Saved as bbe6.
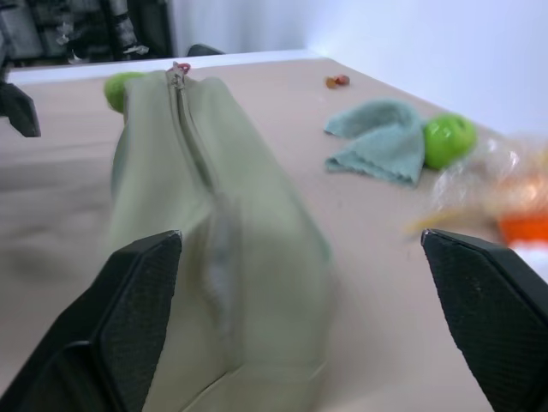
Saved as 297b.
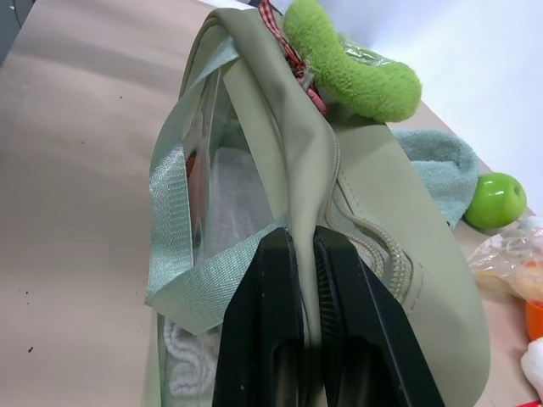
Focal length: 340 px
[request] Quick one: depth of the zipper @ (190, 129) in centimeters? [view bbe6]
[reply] ~17.5 cm
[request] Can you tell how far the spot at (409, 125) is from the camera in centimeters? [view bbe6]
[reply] ~45.3 cm
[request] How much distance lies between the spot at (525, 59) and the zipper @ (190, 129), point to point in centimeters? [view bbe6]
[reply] ~59.1 cm
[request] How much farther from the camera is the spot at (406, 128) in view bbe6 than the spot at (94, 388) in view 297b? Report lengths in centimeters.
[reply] 29.3 cm
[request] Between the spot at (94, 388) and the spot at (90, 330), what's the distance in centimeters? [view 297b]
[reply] ~3.0 cm
